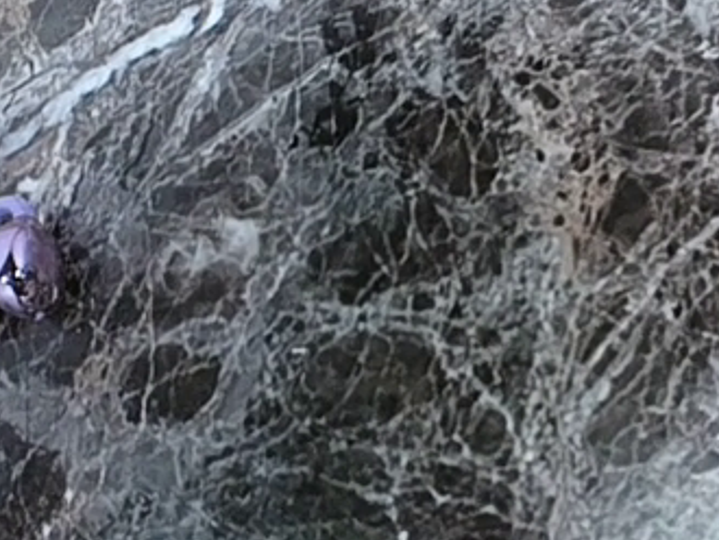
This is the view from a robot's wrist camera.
**Pixel [502, 59] to pixel [689, 353], how far?
A) 40.7 cm
B) 6.5 cm
C) 11.9 cm
D) 22.0 cm**
B)

**Along the viewing direction, how far away is pixel [502, 59]?
A) 13.7 cm
B) 1.6 cm
C) 3.3 cm
D) 6.7 cm**
A)

**What's the camera depth reading for pixel [445, 3]?
A) 29.0 cm
B) 14.0 cm**
B)

**Please compute the straight-line distance between pixel [227, 157] and pixel [136, 268].
A) 1.3 cm
B) 2.7 cm**
B)

**camera to pixel [530, 255] distance pls
A) 23.4 cm
B) 12.9 cm**
B)

**From where this photo was taken, how far away is pixel [689, 353]?
A) 12.3 cm
B) 20.3 cm**
A)

**Depth to pixel [136, 268], please.
A) 9.4 cm
B) 6.4 cm
C) 13.6 cm
D) 4.4 cm**
C)

**Compute the norm of the vector from pixel [530, 255] to pixel [18, 406].
A) 10.1 cm
B) 20.4 cm**
A)

